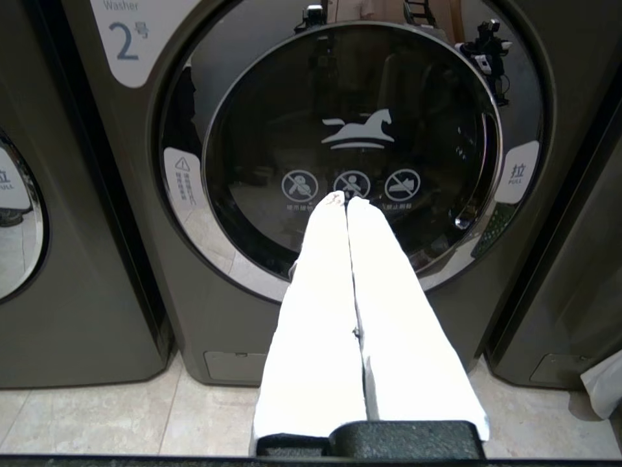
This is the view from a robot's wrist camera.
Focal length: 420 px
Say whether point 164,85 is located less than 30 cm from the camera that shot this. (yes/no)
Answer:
no
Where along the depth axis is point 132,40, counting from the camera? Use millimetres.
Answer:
Roughly 471 mm.
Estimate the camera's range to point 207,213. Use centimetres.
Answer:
Looks like 62.9 cm.
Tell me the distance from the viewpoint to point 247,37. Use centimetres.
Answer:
Approximately 47.8 cm.
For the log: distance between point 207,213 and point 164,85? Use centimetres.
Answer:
It's about 19.2 cm.
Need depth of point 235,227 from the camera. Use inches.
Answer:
25.8 in or so.
